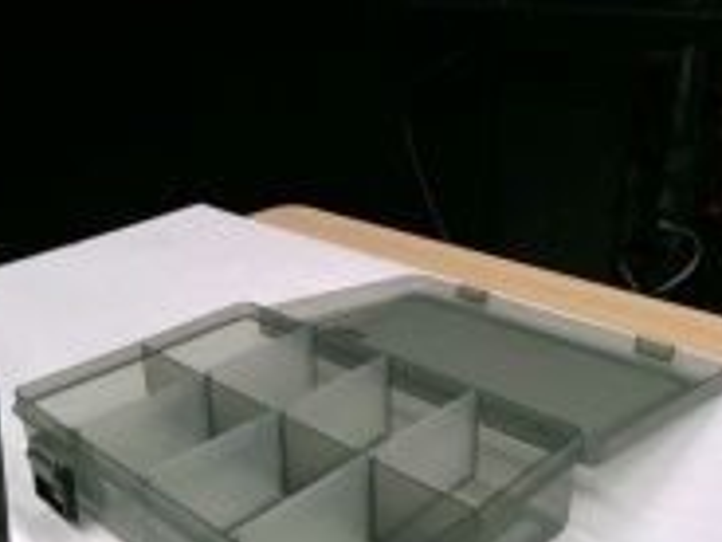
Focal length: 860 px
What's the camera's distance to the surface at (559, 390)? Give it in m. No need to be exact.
The depth is 0.41 metres.

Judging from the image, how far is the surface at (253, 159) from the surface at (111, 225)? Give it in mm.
About 260 millimetres.

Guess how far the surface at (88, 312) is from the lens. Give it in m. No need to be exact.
The surface at (88, 312) sits about 0.53 metres away.

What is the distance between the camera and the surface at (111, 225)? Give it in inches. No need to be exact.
The depth is 49 inches.

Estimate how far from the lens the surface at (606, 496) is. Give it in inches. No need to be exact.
It's 13 inches away.

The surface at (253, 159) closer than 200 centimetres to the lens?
yes

